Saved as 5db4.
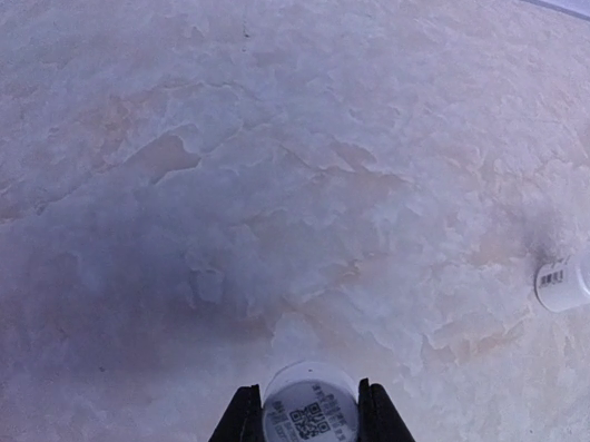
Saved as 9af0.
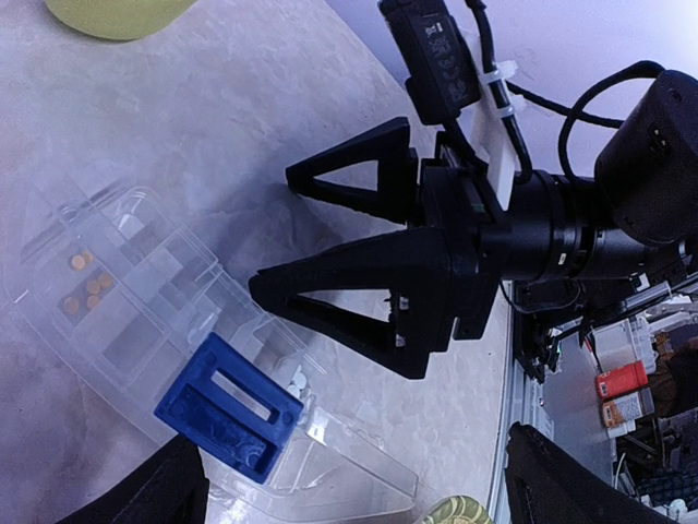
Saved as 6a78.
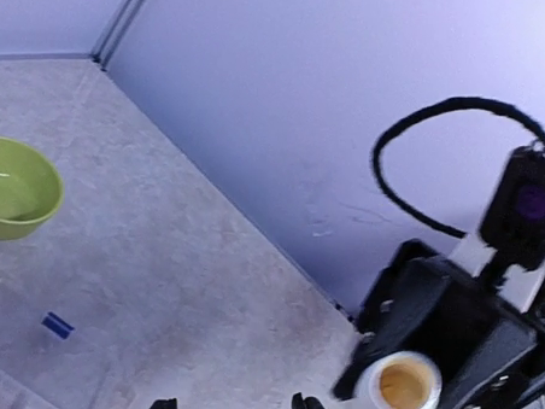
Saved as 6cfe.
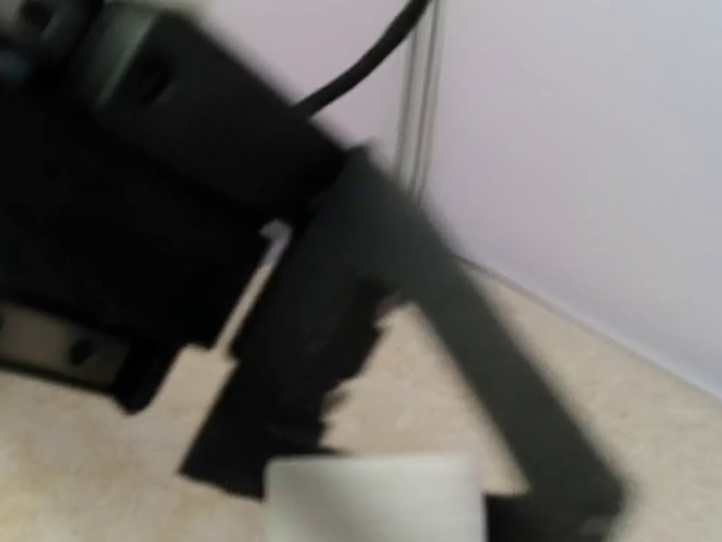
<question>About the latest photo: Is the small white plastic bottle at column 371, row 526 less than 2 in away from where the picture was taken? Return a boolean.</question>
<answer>False</answer>
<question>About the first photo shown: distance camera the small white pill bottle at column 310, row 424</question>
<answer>Approx. 3 in</answer>
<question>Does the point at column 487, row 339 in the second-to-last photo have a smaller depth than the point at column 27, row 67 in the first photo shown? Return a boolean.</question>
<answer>True</answer>
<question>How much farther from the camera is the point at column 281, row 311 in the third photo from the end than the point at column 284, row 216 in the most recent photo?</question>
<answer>1 in</answer>
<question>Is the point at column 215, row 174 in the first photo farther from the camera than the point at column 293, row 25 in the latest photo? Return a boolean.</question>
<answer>False</answer>
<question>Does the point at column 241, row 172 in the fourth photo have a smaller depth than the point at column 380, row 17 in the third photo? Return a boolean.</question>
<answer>True</answer>
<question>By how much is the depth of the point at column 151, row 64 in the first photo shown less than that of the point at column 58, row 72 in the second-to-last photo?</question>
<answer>14 in</answer>
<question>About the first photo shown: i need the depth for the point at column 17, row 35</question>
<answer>Approx. 9 in</answer>
